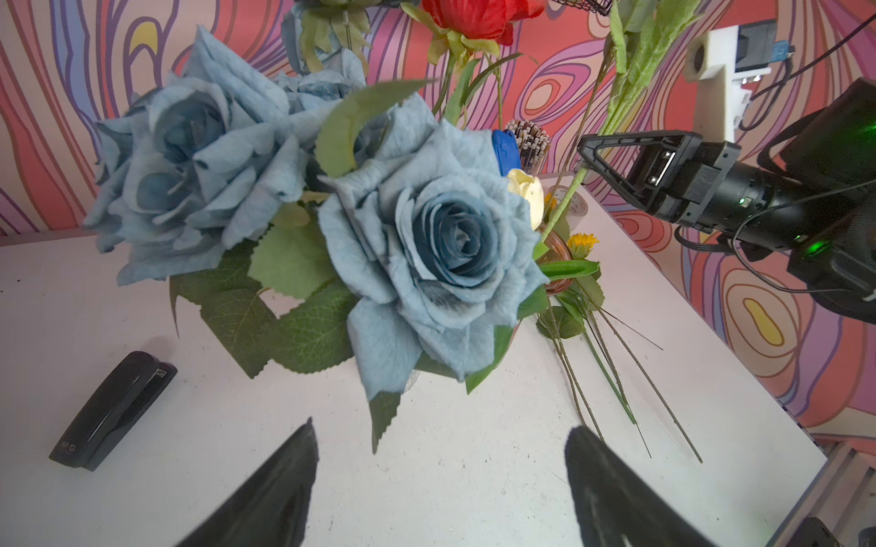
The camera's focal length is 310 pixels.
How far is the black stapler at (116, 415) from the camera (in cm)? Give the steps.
Actual size ≈ 4.8 cm
Edge pixels: (92, 395), (130, 428)
Size in the image = sqrt((130 - 92)^2 + (428 - 395)^2) = 50 px
Depth = focal length * actual size / size in the image = 310 * 4.8 / 50 = 29.8 cm
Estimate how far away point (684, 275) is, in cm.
72.2
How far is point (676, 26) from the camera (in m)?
0.23
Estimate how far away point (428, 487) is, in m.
0.36
